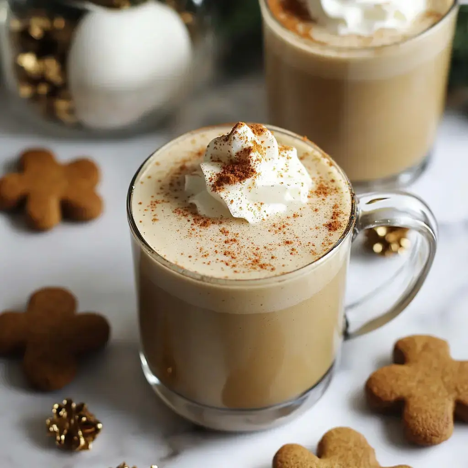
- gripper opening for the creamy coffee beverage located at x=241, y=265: 7.4 cm
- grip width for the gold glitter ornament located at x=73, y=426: 1.9 cm
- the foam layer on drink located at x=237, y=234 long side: 7.4 cm
